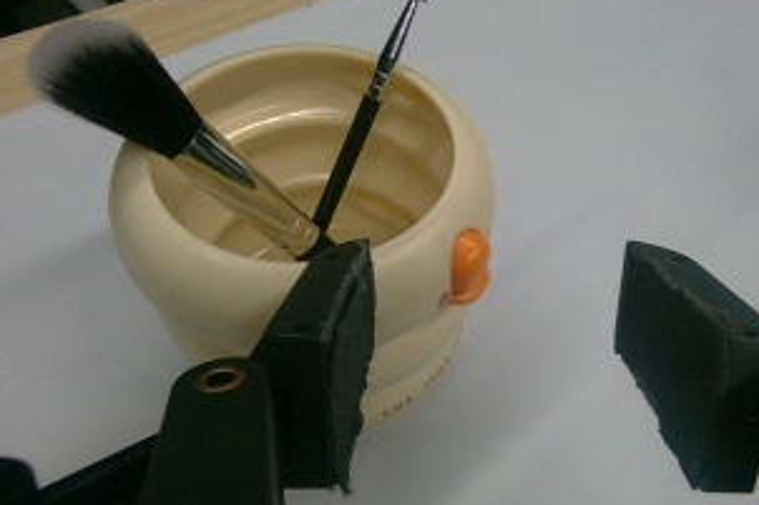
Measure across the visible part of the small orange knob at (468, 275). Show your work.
Actual size ≈ 2.1 cm
Edges: (463, 306), (477, 229)
Size in the image = √((477 - 463)² + (306 - 229)²) = 78 px
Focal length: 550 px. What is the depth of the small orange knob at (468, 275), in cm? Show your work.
Distance = focal length · actual size / size in the image = 550 · 2.1 / 78 = 14.8 cm
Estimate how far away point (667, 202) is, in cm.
28.9
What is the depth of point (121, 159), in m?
0.14
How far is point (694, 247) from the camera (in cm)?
27.3
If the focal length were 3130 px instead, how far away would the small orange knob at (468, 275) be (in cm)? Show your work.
Distance = focal length · actual size / size in the image = 3130 · 2.1 / 78 = 84.3 cm
